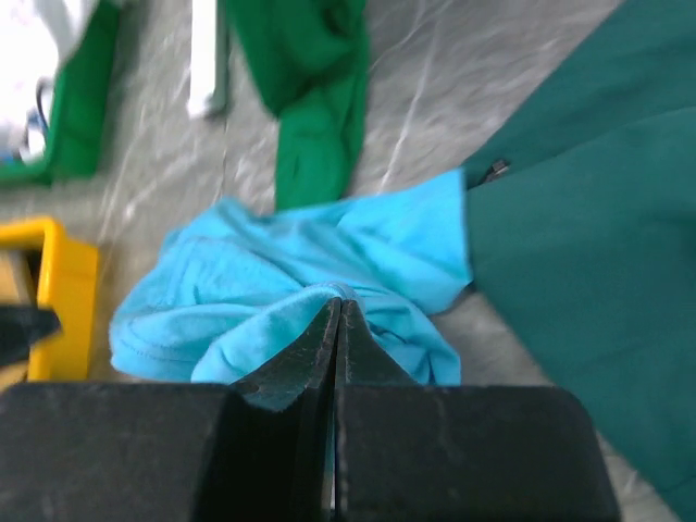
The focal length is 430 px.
distance camera the surface at (321,175) -> 35.7 cm
distance camera the surface at (117,49) -> 50.2 cm
distance camera the surface at (307,258) -> 31.0 cm
distance camera the surface at (150,46) -> 48.6 cm
